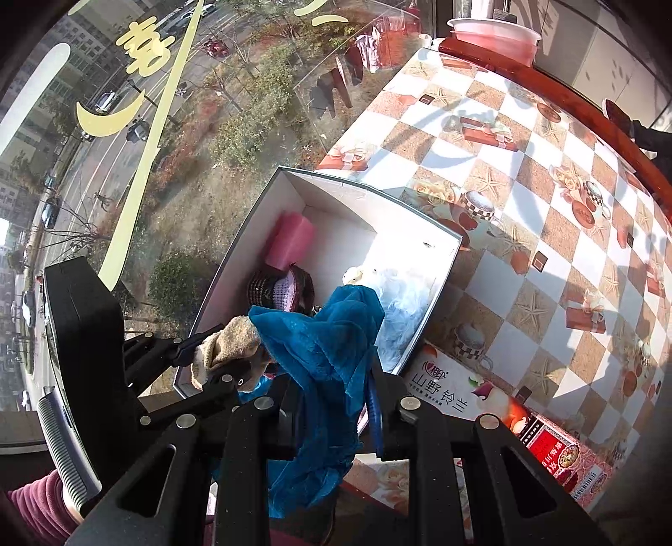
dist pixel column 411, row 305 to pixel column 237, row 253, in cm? 18 cm.
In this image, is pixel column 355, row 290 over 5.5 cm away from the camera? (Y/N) Y.
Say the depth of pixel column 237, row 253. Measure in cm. 26 cm.
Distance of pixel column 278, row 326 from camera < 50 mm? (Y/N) N.
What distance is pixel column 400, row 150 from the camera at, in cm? 33 cm.
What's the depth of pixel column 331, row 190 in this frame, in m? 0.27 m.
